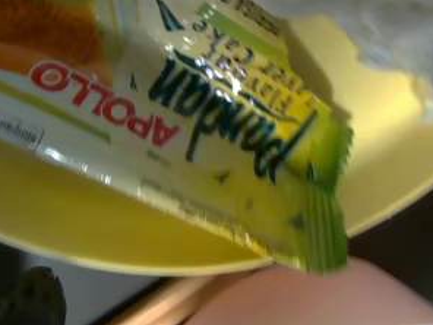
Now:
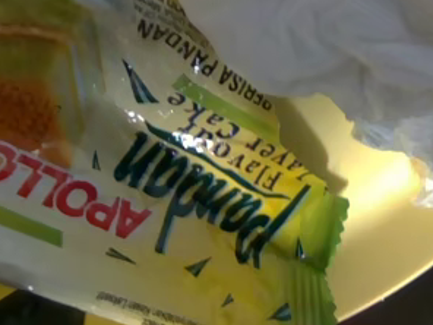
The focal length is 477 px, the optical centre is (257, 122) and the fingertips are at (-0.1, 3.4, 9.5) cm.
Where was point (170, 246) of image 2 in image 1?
[197, 156]
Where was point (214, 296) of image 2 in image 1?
[238, 200]
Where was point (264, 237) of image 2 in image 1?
[278, 158]
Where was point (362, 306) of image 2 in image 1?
[373, 222]
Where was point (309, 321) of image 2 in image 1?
[321, 230]
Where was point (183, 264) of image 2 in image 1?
[210, 172]
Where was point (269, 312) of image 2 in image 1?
[286, 220]
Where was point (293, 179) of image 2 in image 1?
[302, 104]
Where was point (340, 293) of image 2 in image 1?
[352, 213]
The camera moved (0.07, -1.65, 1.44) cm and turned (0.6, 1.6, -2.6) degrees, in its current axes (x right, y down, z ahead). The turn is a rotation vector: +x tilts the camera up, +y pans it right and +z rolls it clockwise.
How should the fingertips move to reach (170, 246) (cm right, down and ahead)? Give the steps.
Match in image 1: (197, 156)
Lens distortion: small
Without the rotation = (197, 156) rotated by (-0.6, -1.6, 2.6) degrees = (182, 158)
Parallax in y = 158 - 246 = -88 px
Pixels from centre = 158 - 122 = 36 px
Depth = (focal length × move down - pixels from centre × move ahead) / parallax = (477 × (-1.65) - 36 × 1.44) / (-88) = (-787.05 - 51.84) / (-88) = -838.89 / (-88) = 9.5 cm
Right of the camera = (x - centre x) × depth / focal length = (170 - 257) × 9.5 / 477 = -1.7 cm
Down from the camera = (y - centre y) × depth / focal length = (246 - 122) × 9.5 / 477 = 2.5 cm
From the fingertips = (right, down, depth) - fingertips = (-1.7, 2.5, 9.5) - (-0.1, 3.4, 9.5) = (-1.6, -0.9, 0.0) cm
Between the fingers? yes
